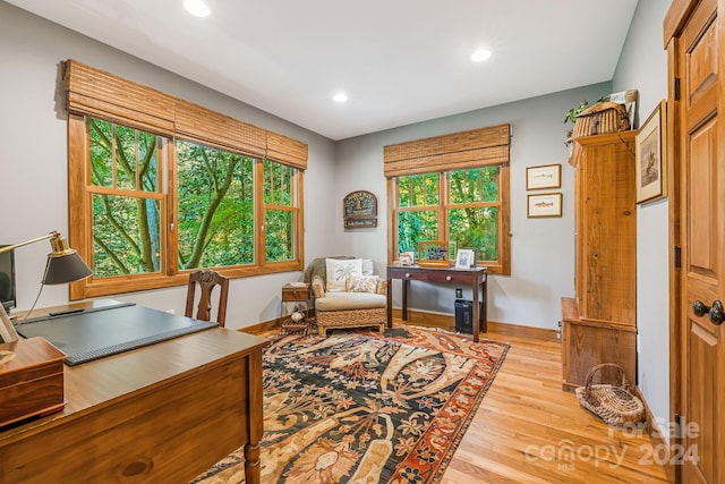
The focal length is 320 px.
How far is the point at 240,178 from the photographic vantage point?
384cm

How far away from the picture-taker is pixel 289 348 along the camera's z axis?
10.7ft

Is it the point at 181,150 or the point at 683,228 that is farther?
the point at 181,150

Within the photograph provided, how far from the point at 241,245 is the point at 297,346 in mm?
1382

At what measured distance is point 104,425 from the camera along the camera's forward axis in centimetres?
85

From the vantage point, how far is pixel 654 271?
1.81 metres

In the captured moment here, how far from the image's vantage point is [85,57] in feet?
8.20

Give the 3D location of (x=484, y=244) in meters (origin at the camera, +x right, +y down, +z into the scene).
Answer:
(1.51, 0.03, 3.99)

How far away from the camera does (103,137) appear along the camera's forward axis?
2.71 m

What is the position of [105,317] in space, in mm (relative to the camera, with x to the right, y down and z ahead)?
(-1306, 386, 1634)

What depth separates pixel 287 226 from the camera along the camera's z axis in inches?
174

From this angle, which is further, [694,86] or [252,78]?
[252,78]

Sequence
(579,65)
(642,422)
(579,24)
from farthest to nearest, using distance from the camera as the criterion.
(579,65) → (579,24) → (642,422)

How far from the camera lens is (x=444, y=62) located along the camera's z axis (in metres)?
2.88

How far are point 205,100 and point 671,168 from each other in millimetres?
3747

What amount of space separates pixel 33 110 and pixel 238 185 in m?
1.79

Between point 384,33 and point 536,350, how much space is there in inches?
127

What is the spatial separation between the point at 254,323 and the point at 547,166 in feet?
12.5

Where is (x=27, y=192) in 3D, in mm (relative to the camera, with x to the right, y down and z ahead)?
(-2344, -349, 2248)

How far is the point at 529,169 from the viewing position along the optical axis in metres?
3.65

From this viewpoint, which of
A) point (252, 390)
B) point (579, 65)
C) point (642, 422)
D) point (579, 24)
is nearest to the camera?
point (252, 390)

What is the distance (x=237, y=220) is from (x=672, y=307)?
3.75 metres

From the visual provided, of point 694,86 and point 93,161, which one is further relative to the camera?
point 93,161
